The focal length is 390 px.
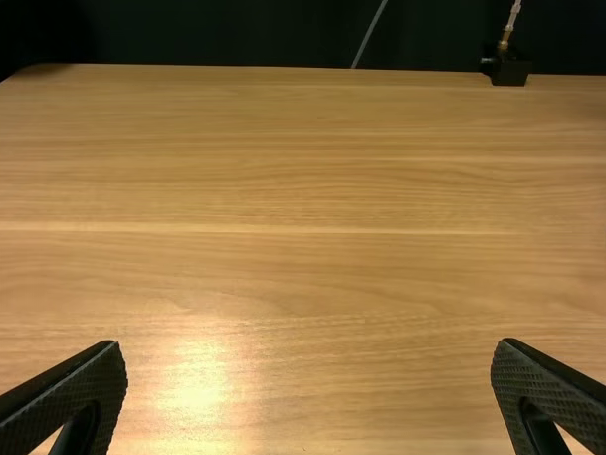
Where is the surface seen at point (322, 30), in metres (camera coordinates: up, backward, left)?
(0.285, -0.561, -0.029)

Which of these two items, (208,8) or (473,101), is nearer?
(473,101)

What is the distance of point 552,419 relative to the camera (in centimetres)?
6.2

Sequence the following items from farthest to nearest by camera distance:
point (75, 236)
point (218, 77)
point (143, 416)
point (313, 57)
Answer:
1. point (313, 57)
2. point (218, 77)
3. point (75, 236)
4. point (143, 416)

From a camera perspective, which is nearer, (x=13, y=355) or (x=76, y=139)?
(x=13, y=355)

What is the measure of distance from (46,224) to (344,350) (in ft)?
0.840

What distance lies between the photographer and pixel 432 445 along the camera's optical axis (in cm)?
19.4

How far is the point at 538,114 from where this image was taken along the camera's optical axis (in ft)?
1.558

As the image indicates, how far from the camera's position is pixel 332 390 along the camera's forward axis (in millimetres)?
215

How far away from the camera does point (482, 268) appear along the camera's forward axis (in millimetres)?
284

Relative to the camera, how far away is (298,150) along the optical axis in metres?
0.402

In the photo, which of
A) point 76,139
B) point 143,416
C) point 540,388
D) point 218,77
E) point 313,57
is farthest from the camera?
point 313,57

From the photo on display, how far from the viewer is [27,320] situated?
24.5 cm

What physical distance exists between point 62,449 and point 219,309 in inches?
7.49

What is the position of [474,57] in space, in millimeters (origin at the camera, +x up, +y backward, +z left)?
(262, -593, -263)

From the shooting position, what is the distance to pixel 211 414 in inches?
8.02

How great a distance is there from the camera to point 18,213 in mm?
321

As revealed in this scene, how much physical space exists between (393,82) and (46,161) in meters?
0.433

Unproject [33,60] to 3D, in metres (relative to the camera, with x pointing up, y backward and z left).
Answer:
(0.243, -0.562, 0.392)

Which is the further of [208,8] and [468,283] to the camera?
[208,8]

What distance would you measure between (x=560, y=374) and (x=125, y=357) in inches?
8.86

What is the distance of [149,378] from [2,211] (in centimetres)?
21.9

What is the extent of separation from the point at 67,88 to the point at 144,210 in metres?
0.302
